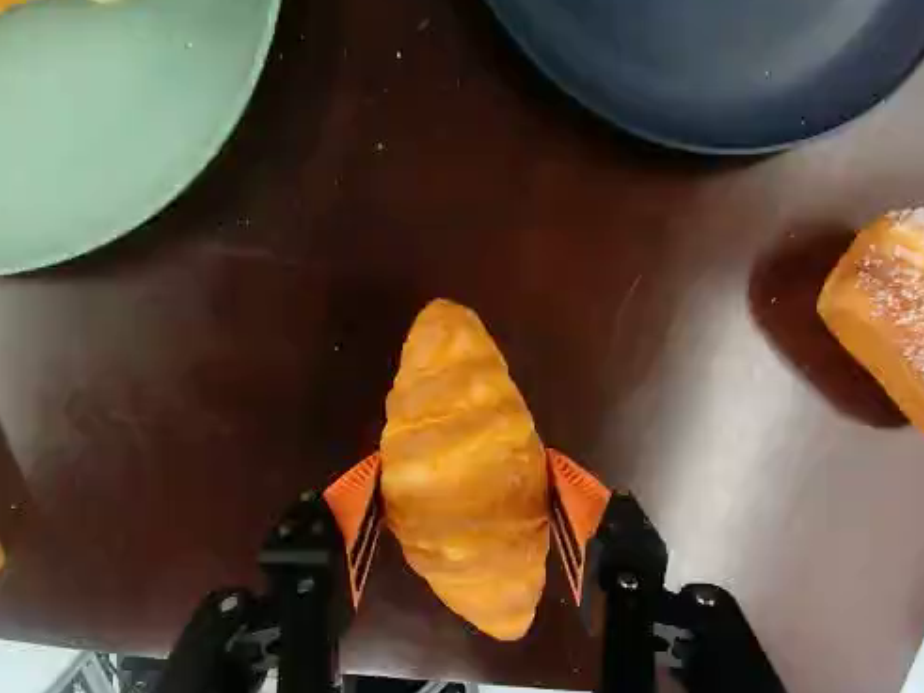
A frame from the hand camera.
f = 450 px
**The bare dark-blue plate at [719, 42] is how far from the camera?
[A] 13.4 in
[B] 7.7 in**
[B] 7.7 in

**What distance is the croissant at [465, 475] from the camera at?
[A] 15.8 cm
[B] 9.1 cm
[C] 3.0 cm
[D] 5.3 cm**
[A] 15.8 cm

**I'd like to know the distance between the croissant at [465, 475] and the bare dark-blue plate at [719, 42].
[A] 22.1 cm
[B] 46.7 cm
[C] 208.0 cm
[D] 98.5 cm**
[A] 22.1 cm

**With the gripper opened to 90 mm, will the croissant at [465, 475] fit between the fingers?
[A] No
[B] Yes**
[B] Yes

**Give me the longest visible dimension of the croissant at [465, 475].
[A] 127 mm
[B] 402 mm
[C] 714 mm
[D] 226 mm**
[A] 127 mm

